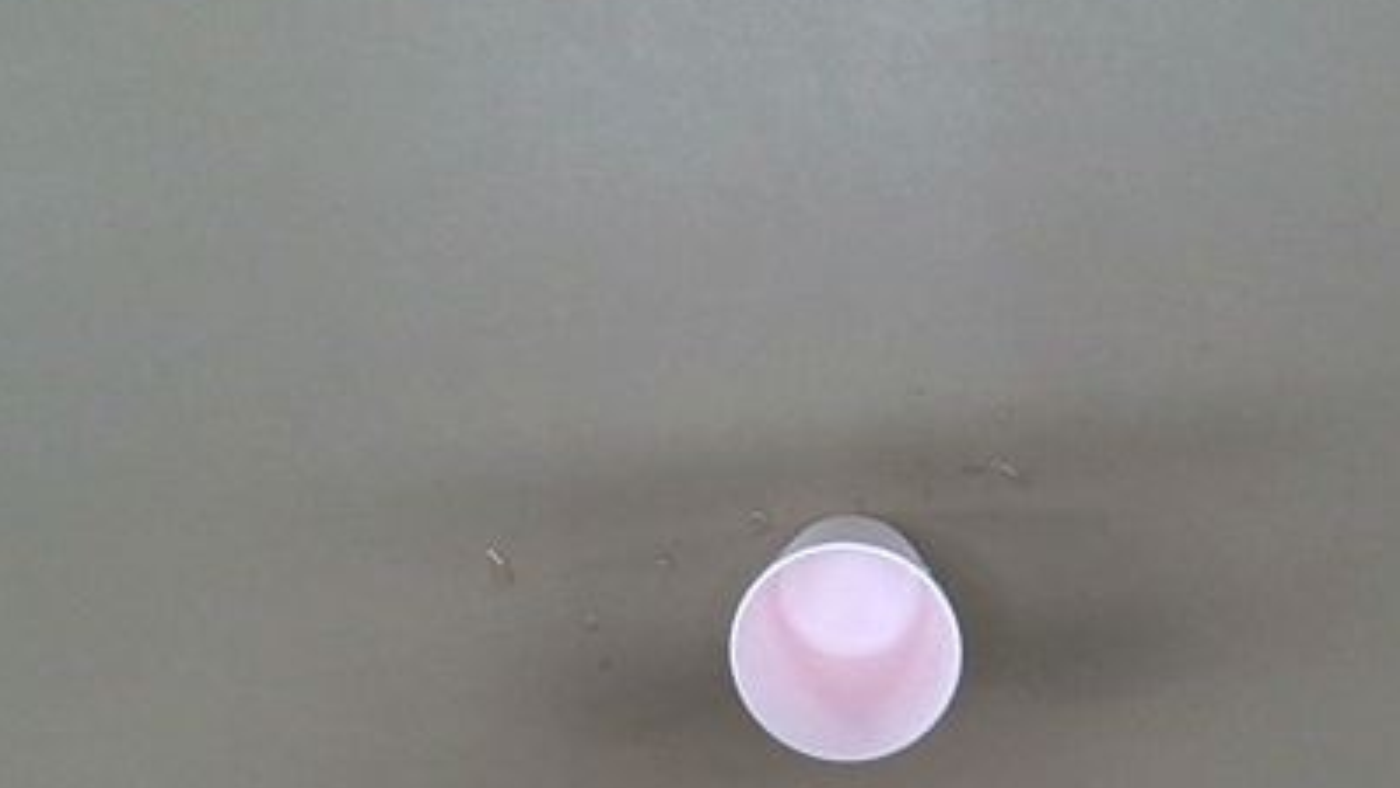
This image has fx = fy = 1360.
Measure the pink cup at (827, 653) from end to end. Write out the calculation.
Actual span ≈ 8.1 cm
Edge pixels: (729, 653), (960, 653)
Span in the image = 960 - 729 = 231 px
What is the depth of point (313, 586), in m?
0.538
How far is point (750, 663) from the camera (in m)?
0.478
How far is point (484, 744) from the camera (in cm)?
55.4
